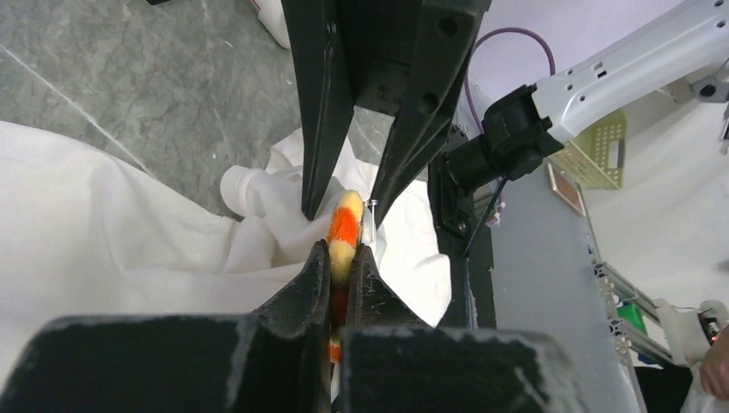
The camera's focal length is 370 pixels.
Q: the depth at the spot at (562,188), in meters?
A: 0.820 m.
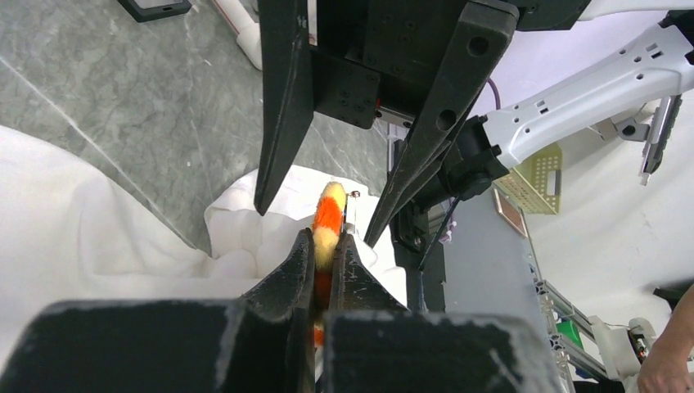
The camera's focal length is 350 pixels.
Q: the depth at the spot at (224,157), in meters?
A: 0.328 m.
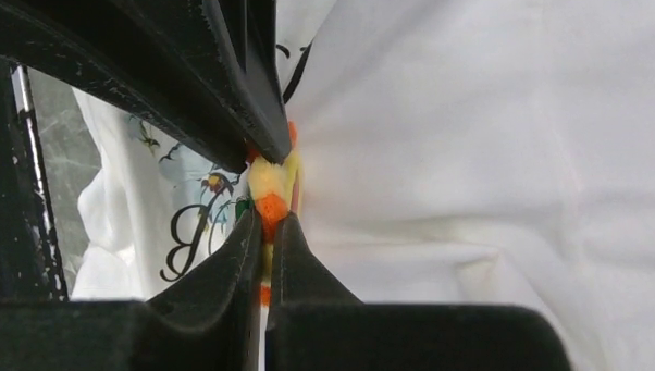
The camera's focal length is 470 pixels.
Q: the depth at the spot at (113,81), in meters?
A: 0.102 m.
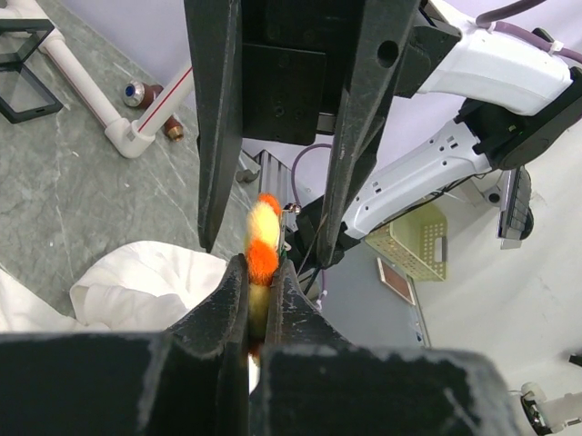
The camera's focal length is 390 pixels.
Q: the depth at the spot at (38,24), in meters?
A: 0.411 m.
